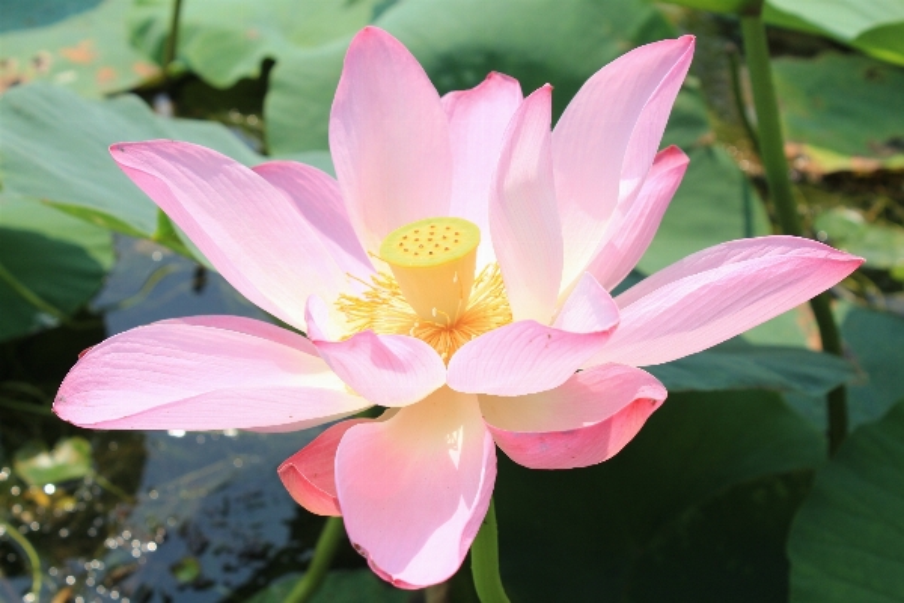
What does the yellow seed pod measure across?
3.0 centimetres

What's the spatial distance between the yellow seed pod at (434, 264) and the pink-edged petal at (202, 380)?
7.4 centimetres

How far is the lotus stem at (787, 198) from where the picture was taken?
53.1 centimetres

